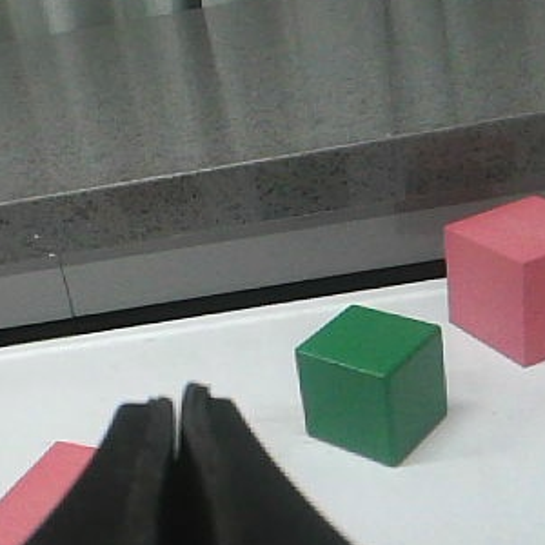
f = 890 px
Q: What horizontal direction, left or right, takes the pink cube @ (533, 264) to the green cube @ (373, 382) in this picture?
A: left
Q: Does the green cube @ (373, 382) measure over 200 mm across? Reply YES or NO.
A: NO
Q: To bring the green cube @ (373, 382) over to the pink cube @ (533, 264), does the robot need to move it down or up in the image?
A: up
